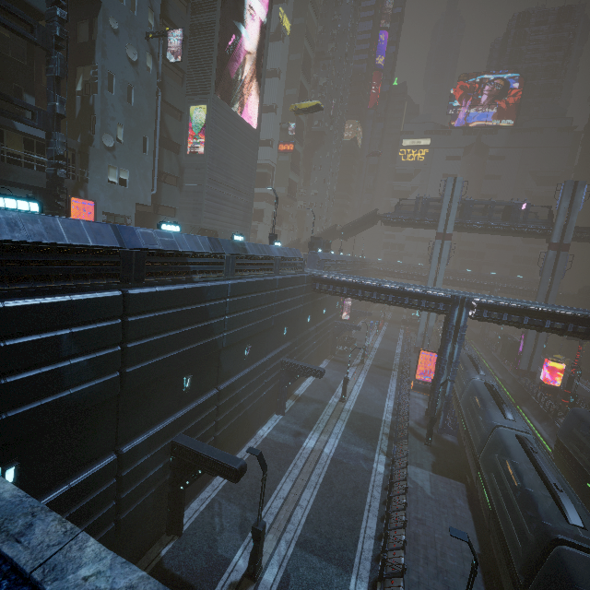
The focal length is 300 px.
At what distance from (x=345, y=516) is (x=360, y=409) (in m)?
12.2

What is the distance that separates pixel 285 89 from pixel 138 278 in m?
60.0

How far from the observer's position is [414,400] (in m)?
31.0

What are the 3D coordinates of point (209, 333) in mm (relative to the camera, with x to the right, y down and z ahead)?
(-4214, 1891, 14578)

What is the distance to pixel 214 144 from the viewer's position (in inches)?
1133

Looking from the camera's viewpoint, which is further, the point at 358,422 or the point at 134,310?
the point at 358,422

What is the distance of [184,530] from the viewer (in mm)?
14297

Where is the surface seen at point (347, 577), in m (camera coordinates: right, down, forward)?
(2.31, 12.55, 13.10)

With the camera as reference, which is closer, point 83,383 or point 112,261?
point 83,383

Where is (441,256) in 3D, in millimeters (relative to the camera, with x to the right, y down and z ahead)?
(22289, -5836, 45000)

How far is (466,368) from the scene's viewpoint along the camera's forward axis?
3058 centimetres

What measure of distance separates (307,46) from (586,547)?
242 ft

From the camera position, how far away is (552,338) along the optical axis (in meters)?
64.2

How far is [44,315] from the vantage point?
775 cm

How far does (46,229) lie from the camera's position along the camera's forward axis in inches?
320

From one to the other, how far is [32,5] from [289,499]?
101 feet

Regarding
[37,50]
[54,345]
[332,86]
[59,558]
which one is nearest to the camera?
[59,558]

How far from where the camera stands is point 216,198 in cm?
3041

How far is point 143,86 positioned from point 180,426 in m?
24.6

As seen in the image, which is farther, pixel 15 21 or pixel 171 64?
pixel 171 64

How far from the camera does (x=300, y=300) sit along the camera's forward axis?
85.9 ft

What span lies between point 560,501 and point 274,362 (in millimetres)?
17199

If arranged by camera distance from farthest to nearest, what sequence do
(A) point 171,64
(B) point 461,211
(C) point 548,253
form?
(B) point 461,211
(C) point 548,253
(A) point 171,64
